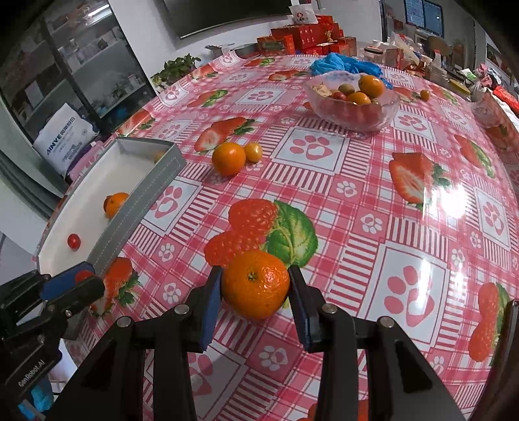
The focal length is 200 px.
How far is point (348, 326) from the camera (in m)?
0.063
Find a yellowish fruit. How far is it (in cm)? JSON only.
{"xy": [253, 149], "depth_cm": 19.7}
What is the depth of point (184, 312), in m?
0.074
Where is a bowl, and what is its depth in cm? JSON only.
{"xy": [368, 117], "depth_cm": 16.5}
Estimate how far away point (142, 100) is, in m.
1.119
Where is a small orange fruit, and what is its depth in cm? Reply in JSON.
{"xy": [255, 279], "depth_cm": 9.5}
